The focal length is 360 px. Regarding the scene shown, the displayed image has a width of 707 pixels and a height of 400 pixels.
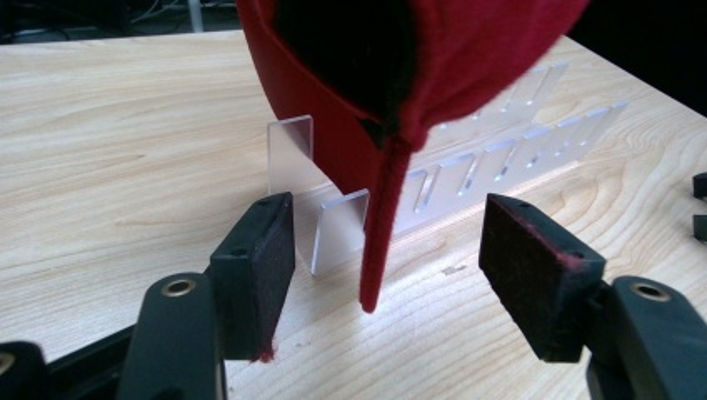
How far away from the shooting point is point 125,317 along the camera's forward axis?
19.1 centimetres

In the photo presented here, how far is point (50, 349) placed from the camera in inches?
6.79

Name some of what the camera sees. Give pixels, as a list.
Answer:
- red cap (401, 92)

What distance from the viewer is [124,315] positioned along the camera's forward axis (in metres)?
0.192
